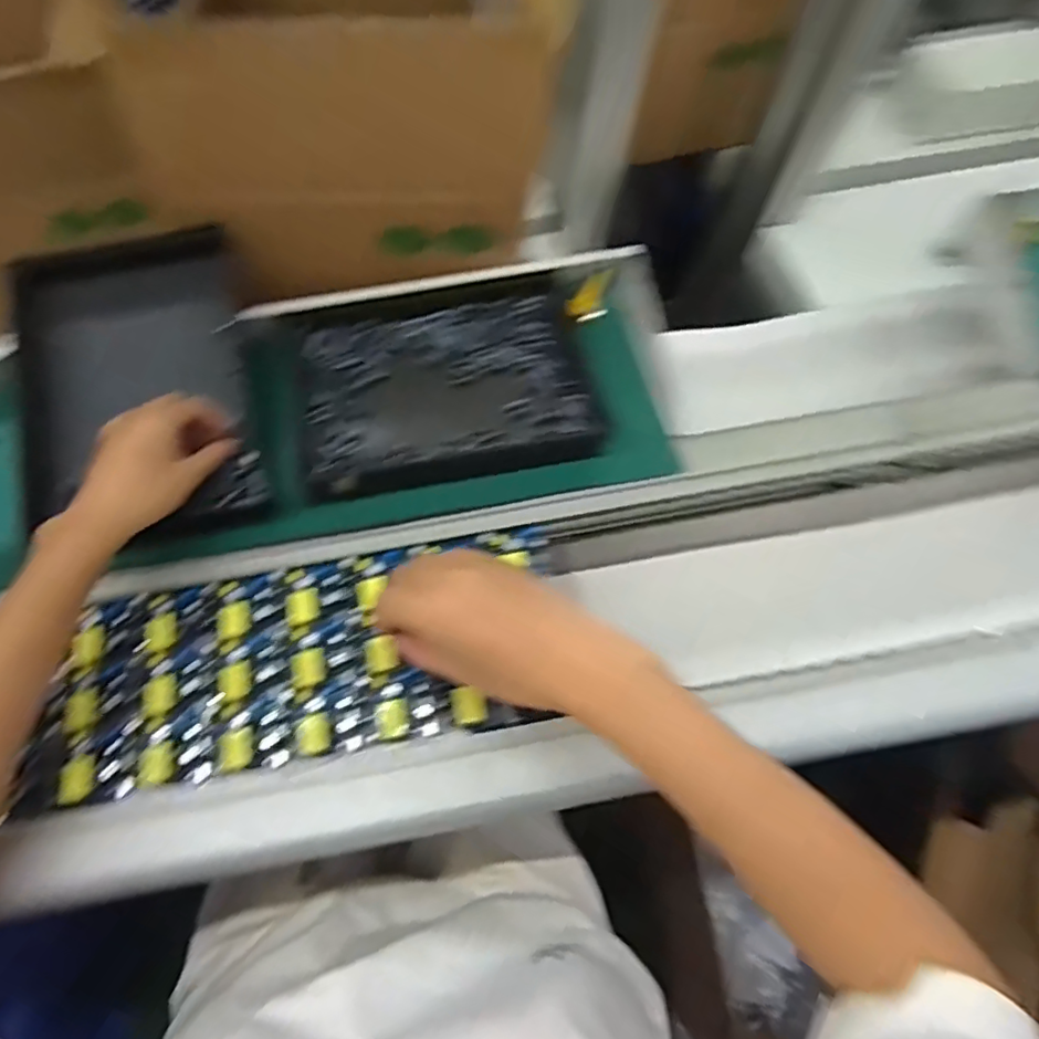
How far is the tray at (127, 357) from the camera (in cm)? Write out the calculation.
Edge pixels: (153, 236), (153, 539)
Actual size ≈ 22.2 cm
Size in the image = 539 - 236 = 303 px
Focal length ≈ 640 px
Depth = focal length * actual size / size in the image = 640 * 22.2 / 303 = 46.9 cm
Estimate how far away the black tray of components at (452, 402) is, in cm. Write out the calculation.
Edge pixels: (301, 414), (585, 363)
Actual size ≈ 22.5 cm
Size in the image = sqrt((585 - 301)^2 + (414 - 363)^2) = 289 px
Depth = focal length * actual size / size in the image = 640 * 22.5 / 289 = 49.8 cm
